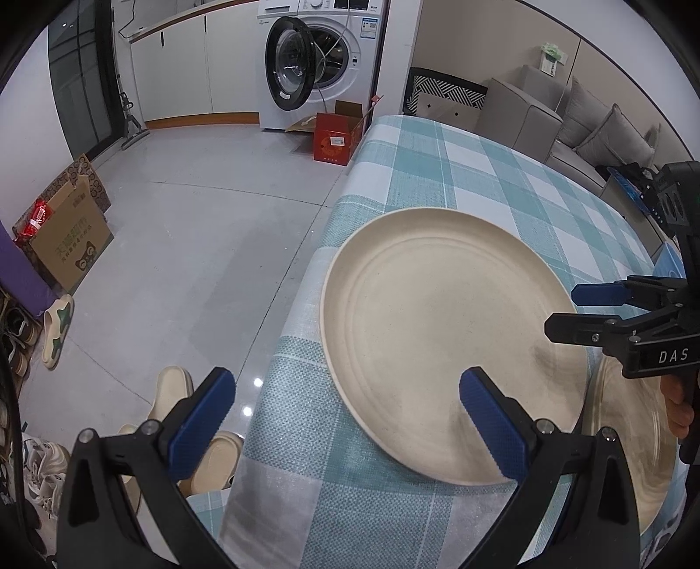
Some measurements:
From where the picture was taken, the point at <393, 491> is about 11.0 cm away.
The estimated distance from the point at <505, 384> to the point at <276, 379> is 14.5 cm.
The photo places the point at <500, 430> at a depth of 7.2 cm.
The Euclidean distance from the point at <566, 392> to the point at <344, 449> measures 15.4 cm.
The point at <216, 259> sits 76.7 cm from the camera.
